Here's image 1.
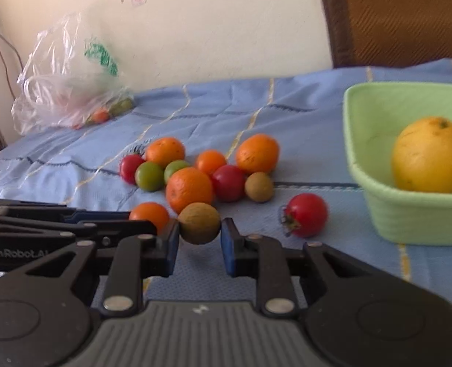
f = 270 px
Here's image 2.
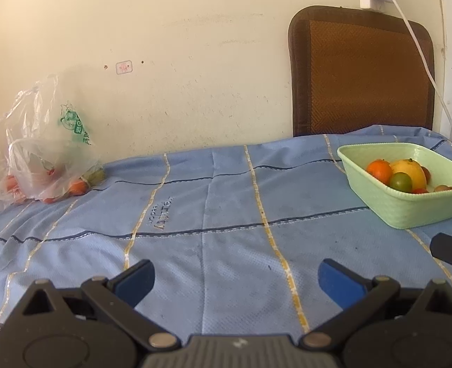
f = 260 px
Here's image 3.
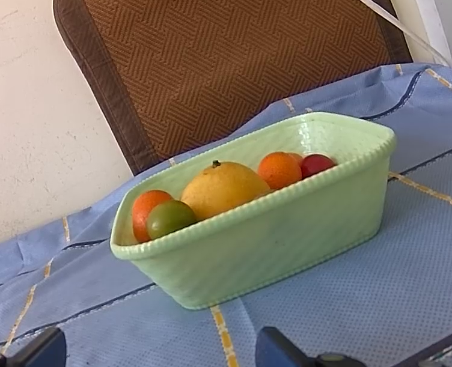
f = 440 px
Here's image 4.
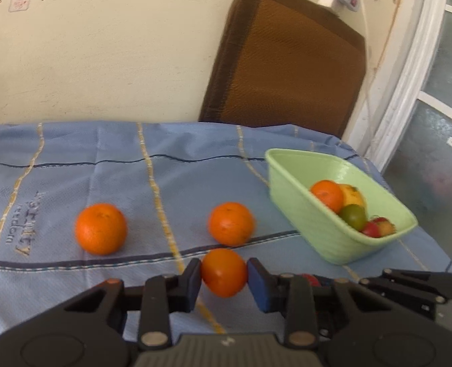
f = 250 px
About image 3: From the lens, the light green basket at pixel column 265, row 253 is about 9.1 inches away.
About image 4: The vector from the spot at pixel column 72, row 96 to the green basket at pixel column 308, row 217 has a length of 14.0 inches.
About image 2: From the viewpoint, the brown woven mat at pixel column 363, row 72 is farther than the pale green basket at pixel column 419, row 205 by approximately 8.8 inches.
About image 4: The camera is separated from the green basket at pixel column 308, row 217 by 9.1 inches.
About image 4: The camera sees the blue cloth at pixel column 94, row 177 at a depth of 9.5 inches.
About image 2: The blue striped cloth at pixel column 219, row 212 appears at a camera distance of 12.7 inches.
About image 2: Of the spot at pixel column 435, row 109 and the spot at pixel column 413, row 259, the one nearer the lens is the spot at pixel column 413, row 259.
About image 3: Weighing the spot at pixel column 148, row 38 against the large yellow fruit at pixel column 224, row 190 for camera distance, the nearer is the large yellow fruit at pixel column 224, row 190.
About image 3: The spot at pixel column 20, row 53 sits 18.9 inches from the camera.
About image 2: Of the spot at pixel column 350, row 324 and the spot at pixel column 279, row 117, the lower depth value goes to the spot at pixel column 350, row 324.
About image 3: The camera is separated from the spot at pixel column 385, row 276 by 8.2 inches.
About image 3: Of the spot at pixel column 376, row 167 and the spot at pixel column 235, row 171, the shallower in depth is the spot at pixel column 376, row 167.
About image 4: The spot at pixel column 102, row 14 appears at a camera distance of 10.0 inches.
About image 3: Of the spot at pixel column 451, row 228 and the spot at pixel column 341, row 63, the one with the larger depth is the spot at pixel column 341, row 63.
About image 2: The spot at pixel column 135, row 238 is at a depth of 11.4 inches.
